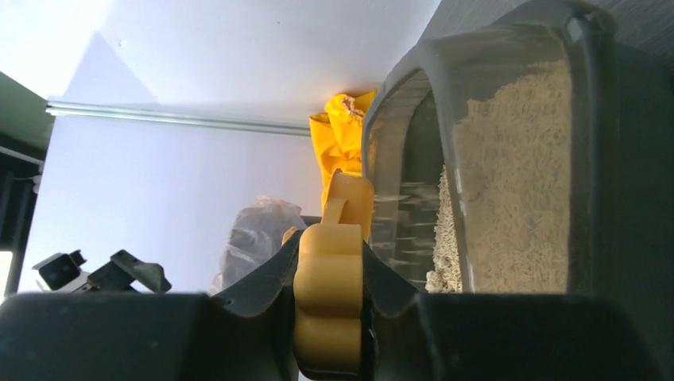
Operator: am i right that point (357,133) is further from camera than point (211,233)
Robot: no
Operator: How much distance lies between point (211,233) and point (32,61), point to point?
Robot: 58.4 cm
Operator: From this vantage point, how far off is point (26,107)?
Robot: 180.0 cm
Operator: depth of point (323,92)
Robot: 83.1 cm
